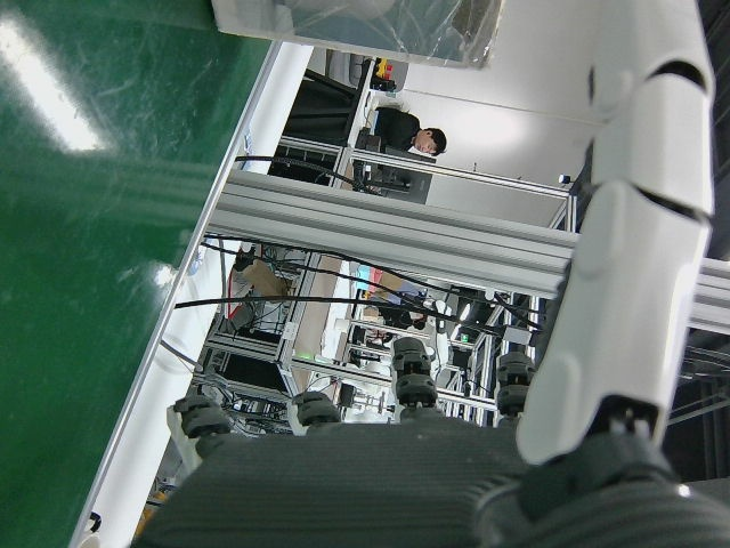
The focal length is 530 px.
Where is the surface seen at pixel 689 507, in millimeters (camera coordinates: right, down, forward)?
(42, 30, 69)

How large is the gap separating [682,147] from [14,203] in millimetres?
191

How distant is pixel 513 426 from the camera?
0.10 meters

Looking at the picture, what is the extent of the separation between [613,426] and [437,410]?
0.441ft

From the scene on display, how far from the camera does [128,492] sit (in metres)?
0.92

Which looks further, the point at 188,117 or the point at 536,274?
the point at 536,274

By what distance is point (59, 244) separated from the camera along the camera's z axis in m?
0.20

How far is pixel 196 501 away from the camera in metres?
0.08

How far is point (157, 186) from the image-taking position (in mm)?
272

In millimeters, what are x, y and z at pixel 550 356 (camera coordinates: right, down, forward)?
(31, 13, 89)

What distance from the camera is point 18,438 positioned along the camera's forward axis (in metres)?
0.20

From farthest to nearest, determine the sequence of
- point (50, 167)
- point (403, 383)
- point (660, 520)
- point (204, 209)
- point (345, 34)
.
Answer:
point (204, 209), point (345, 34), point (403, 383), point (50, 167), point (660, 520)

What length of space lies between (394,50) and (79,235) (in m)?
0.18

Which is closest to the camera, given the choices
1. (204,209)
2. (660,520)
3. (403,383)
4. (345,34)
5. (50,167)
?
(660,520)

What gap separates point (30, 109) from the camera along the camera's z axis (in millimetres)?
174

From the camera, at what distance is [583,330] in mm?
85

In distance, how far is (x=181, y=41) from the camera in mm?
267

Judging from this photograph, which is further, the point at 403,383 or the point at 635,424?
the point at 403,383

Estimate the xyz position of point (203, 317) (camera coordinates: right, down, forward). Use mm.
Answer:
(-348, 85, 1129)

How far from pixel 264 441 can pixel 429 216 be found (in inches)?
16.20

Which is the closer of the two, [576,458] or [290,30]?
[576,458]
